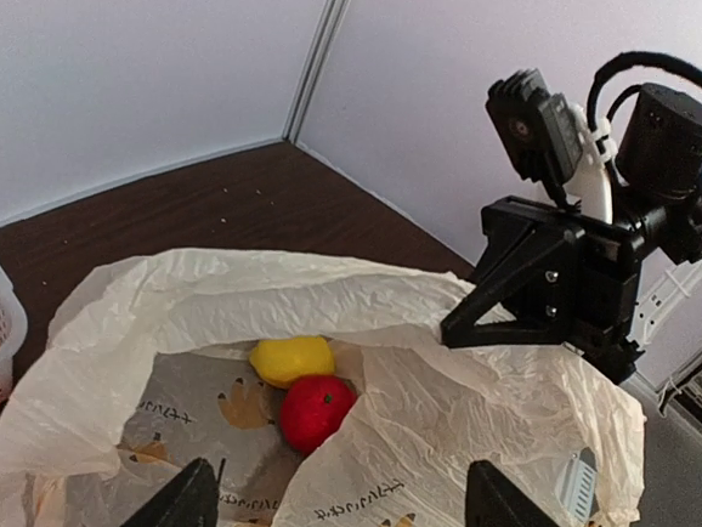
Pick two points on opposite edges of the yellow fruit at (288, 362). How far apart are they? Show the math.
Physical span ~ 8.5 cm
Edge pixels: (252, 366), (334, 358)
Span in the image = sqrt((334 - 252)**2 + (366 - 358)**2) = 82 px
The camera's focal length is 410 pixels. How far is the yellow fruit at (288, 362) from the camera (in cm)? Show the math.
Distance = focal length * physical span / span in the image = 410 * 8.5 / 82 = 42.5 cm
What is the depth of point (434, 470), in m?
0.292
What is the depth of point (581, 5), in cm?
50.6
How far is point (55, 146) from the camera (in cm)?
46.9
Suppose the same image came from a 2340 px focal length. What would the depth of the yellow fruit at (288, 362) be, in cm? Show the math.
Distance = focal length * physical span / span in the image = 2340 * 8.5 / 82 = 242.6 cm
